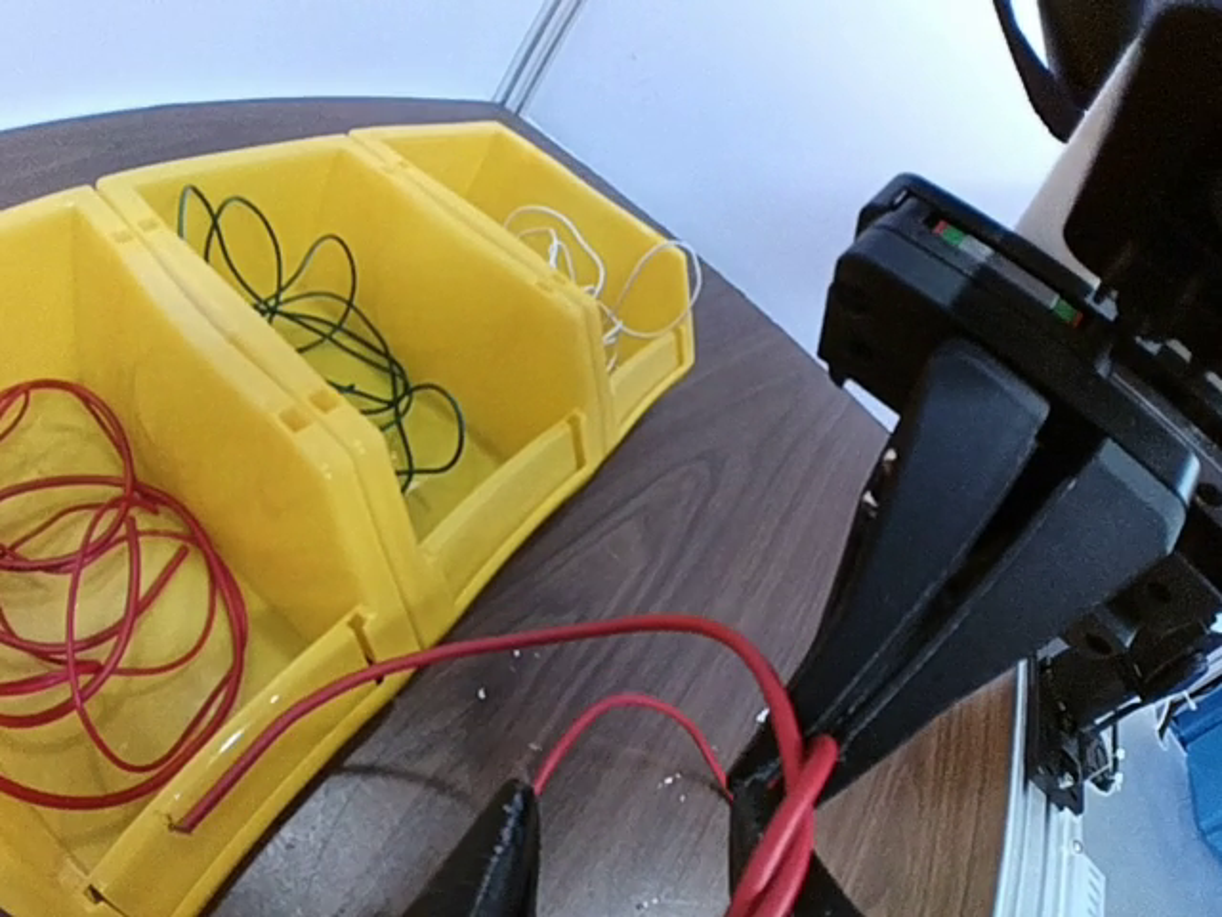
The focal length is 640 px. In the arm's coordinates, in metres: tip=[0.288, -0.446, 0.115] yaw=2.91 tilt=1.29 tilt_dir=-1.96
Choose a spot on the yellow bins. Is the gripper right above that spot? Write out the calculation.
Yellow bins: at (392, 554)
Where the gripper would land: (457, 890)
Offset right in the image ≈ -0.045 m
Offset up in the image ≈ 0.066 m
Image right, in the arm's axes = (cos(yaw), sin(yaw)) = (cos(2.91), sin(2.91)) = (-0.973, 0.230)
Image up, in the arm's axes = (-sin(yaw), cos(yaw)) = (-0.230, -0.973)
Move = offset right × image right + offset up × image up = -0.045 × (-0.973, 0.230) + 0.066 × (-0.230, -0.973) = (0.029, -0.075) m
Goal = tip + move = (0.288, -0.446) + (0.029, -0.075) = (0.317, -0.521) m
Length of the move = √(0.029² + (-0.075)²) = 0.080 m
Lined up (within 0.02 m)? 0.080 ≥ 0.02, so no
